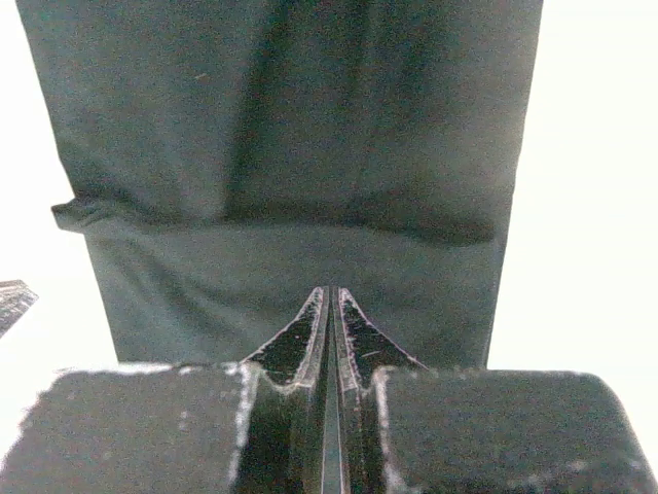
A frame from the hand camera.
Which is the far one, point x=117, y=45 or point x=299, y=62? Point x=117, y=45 is further.
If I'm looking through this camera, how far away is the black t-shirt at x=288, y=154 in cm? 20.8 centimetres or so.
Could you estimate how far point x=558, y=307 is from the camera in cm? Estimated at 19.2 centimetres.
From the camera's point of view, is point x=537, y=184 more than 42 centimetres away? Nope.
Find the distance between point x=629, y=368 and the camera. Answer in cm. Looks like 18.9 centimetres.
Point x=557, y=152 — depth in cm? 17.1 centimetres, roughly.
